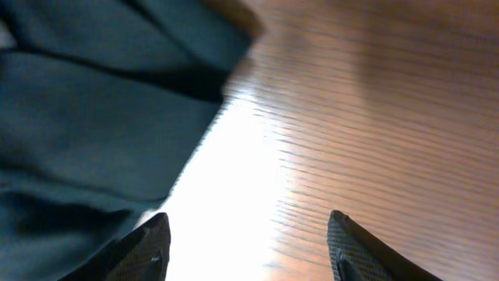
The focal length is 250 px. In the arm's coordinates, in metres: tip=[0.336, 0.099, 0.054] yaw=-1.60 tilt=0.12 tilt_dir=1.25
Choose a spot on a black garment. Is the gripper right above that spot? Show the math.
Black garment: at (117, 66)
Where the gripper would land: (259, 154)
Offset right in the image ≈ -0.083 m
Offset up in the image ≈ 0.052 m
Image right, in the arm's axes = (cos(yaw), sin(yaw)) = (cos(-1.60), sin(-1.60)) = (-0.029, -1.000)
Image up, in the arm's axes = (-sin(yaw), cos(yaw)) = (1.000, -0.029)
Move = offset right × image right + offset up × image up = -0.083 × (-0.029, -1.000) + 0.052 × (1.000, -0.029) = (0.054, 0.081) m
Goal = tip + move = (0.336, 0.099) + (0.054, 0.081) = (0.390, 0.180) m
Distance to move = √(0.054² + 0.081²) = 0.097 m
Lined up (within 0.02 m)? 0.097 ≥ 0.02, so no
